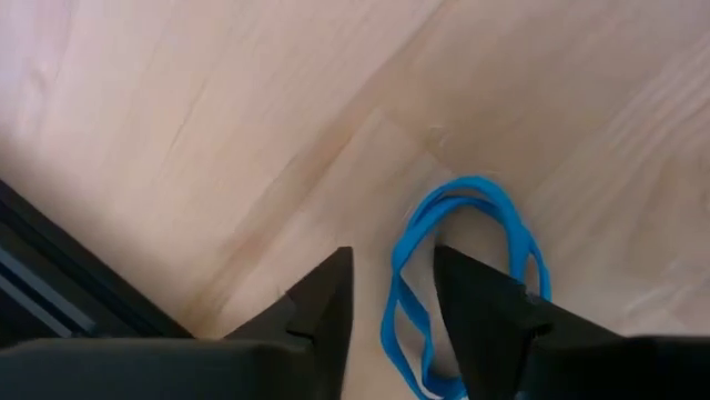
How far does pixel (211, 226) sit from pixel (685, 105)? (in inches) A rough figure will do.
5 in
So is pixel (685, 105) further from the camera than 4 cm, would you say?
yep
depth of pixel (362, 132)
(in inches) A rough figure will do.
4 in
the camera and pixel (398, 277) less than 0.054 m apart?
nope
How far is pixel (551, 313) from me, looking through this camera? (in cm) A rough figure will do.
6 cm
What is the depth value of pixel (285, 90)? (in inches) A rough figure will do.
4 in
